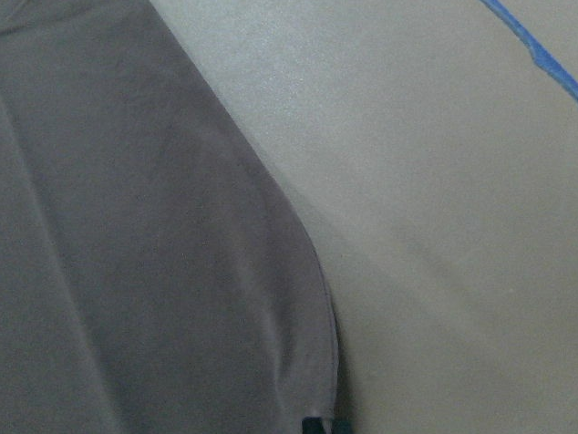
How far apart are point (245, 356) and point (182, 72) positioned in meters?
0.167

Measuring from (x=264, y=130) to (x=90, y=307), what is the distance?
0.134 metres

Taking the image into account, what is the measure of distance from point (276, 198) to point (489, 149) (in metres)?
0.112

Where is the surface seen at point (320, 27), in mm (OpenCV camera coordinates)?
(18, -110, 245)

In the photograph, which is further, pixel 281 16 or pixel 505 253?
pixel 281 16

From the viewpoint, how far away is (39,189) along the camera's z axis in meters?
0.246

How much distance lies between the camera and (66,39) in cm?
26.9

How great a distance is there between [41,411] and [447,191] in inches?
9.29

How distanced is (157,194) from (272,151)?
68 millimetres

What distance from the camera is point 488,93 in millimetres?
222

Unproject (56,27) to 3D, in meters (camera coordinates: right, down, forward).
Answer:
(-0.150, -0.123, 0.272)

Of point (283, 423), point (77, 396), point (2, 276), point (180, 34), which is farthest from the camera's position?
point (180, 34)

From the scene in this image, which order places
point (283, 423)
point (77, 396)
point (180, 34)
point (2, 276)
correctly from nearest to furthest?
point (283, 423) < point (77, 396) < point (2, 276) < point (180, 34)

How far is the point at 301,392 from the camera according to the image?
0.196 m

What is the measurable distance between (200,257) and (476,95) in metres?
0.170

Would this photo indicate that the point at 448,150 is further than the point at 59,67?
No

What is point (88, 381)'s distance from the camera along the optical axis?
21.6cm

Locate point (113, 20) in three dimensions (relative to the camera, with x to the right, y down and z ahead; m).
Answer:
(-0.111, -0.125, 0.267)

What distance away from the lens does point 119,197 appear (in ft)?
0.780

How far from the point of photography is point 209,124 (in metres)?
0.241

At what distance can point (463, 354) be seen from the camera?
195 millimetres

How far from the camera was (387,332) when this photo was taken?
202 mm

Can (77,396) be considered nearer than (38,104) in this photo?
Yes
